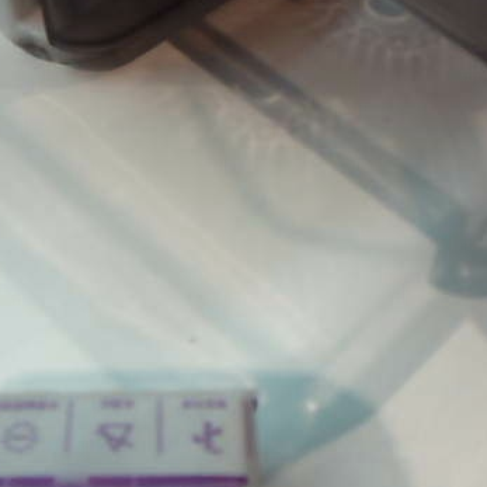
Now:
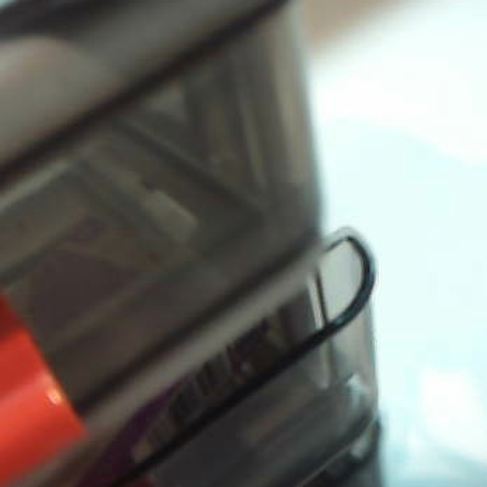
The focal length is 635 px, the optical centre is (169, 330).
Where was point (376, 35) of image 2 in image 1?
out of view
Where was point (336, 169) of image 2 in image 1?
out of view
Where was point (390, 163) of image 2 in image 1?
out of view
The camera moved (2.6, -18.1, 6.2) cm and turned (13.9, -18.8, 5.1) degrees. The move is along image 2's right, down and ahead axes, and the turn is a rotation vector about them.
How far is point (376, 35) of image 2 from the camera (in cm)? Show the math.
Match in image 1: out of view, so can't triangulate
Estimated depth ≈ 34.8 cm
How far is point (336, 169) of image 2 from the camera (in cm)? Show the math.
Match in image 1: out of view, so can't triangulate
Estimated depth ≈ 28.6 cm
